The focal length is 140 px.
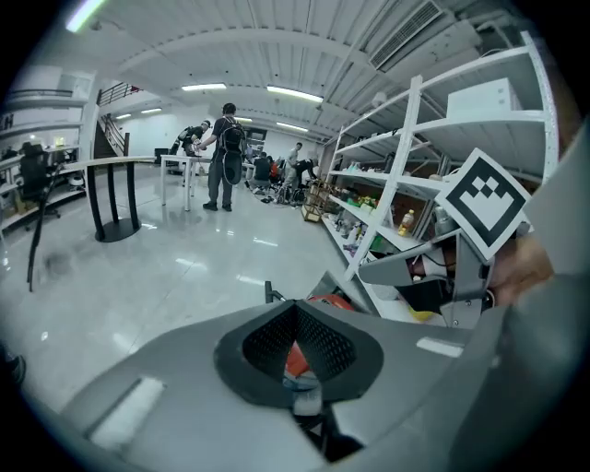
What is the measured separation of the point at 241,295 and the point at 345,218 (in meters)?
1.952

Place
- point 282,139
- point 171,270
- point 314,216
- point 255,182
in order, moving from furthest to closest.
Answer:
point 282,139 → point 255,182 → point 314,216 → point 171,270

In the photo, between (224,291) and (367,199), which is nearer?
(224,291)

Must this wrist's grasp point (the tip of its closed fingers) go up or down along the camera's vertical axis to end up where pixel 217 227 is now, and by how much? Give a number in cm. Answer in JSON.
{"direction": "up", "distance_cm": 13.5}

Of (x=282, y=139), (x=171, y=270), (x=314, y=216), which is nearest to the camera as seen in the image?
(x=171, y=270)

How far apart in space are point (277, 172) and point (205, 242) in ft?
12.654

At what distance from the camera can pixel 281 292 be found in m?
0.961

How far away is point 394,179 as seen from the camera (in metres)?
0.904

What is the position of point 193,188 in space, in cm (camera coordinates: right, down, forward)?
(-199.7, -89.3, 230.8)

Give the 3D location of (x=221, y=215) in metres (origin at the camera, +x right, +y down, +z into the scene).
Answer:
(-1.068, -0.274, 1.884)

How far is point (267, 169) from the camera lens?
3.461 m

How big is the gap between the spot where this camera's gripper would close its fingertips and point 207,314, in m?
0.838

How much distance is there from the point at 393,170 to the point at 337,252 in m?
1.158

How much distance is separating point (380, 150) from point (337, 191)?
0.856m

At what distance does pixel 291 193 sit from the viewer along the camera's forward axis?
3.564 m

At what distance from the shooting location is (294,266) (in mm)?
1275

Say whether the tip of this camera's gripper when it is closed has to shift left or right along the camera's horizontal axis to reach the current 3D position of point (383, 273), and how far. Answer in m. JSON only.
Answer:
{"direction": "right", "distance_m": 0.091}

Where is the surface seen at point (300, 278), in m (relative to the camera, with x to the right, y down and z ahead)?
(0.049, 0.381, 1.150)

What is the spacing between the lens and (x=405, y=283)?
115 mm

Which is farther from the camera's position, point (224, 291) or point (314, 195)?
point (314, 195)

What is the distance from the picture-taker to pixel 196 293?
2.418ft

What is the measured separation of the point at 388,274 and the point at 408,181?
1004 millimetres

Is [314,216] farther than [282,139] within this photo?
No

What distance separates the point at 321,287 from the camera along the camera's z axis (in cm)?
62.9

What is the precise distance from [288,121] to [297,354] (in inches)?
242.76

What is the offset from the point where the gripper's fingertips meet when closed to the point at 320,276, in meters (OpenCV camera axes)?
(0.223, 0.335, 1.135)

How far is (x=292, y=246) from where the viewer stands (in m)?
1.610
